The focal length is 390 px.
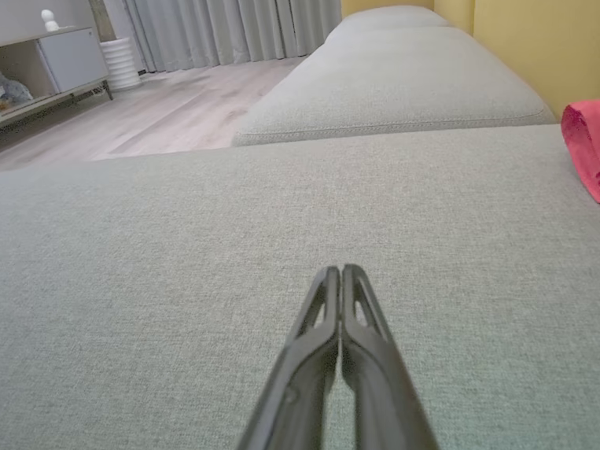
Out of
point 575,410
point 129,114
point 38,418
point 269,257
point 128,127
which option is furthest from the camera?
point 129,114

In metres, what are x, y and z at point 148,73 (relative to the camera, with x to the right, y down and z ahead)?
(-1.417, -1.420, 3.843)

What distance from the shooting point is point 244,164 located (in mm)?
402

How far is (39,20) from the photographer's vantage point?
2.772 meters

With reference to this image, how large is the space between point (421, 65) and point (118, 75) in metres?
2.995

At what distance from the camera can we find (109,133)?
2176 mm

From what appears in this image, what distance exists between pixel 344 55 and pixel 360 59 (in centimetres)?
10.4

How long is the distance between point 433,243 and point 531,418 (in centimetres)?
11.5

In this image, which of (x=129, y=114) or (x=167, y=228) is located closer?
(x=167, y=228)

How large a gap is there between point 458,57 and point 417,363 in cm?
85.6

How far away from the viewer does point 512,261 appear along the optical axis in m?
0.213

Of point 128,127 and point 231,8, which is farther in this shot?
point 231,8

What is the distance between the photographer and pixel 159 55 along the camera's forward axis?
12.497ft

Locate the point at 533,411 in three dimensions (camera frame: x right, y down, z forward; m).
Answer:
(0.097, 0.077, 0.147)

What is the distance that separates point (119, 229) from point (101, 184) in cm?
12.1

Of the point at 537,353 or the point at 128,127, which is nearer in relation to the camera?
the point at 537,353

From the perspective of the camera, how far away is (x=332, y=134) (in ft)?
2.057

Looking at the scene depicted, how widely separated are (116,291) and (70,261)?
2.56 inches

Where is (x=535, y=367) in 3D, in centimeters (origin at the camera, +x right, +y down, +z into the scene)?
(10.6, 6.4, 16.1)

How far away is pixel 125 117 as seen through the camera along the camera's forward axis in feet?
7.930

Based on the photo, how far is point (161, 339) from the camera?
0.701ft

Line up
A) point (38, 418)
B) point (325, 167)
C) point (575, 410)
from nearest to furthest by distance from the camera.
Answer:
point (575, 410)
point (38, 418)
point (325, 167)

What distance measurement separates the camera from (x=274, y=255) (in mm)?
253
